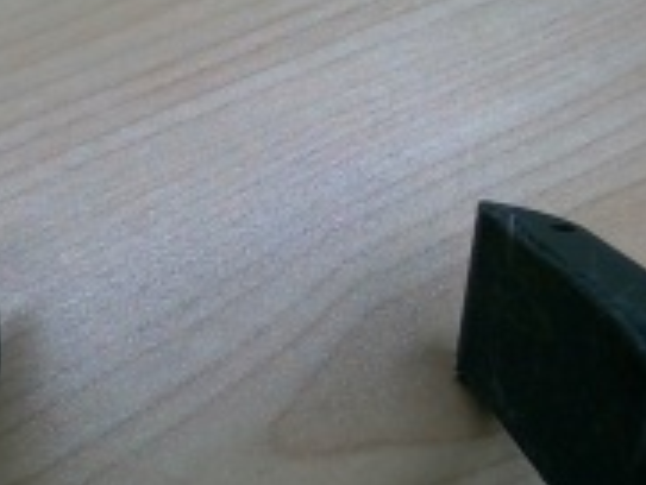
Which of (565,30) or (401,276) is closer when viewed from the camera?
(401,276)

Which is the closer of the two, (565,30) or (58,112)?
(58,112)

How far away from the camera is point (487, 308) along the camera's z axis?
9.4 centimetres

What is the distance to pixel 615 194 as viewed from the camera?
0.13 m

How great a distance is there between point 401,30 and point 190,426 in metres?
0.08

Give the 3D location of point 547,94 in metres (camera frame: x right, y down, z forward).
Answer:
(0.037, -0.025, 0.141)

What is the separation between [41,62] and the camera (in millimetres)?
126

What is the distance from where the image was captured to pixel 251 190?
4.78 inches

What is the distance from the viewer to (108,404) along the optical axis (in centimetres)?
10.2

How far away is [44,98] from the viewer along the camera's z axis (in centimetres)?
12.3

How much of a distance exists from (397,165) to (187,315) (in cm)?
4.3

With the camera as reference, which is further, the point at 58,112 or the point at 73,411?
the point at 58,112

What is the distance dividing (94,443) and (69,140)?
0.161 ft

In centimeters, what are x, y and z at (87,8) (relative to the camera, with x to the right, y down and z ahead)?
(-4.2, -4.2, 13.3)

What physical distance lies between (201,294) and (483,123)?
0.06 metres

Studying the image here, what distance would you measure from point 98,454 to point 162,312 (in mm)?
22

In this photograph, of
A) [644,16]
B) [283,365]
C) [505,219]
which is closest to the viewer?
[505,219]

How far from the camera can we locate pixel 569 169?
0.439 ft

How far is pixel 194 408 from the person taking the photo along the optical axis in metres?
0.10

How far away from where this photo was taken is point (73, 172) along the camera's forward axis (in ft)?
0.38

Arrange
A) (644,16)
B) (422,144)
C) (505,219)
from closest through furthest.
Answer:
(505,219) → (422,144) → (644,16)

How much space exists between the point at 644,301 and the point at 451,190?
0.06m

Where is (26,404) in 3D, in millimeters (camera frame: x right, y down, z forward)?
(-40, 22, 100)
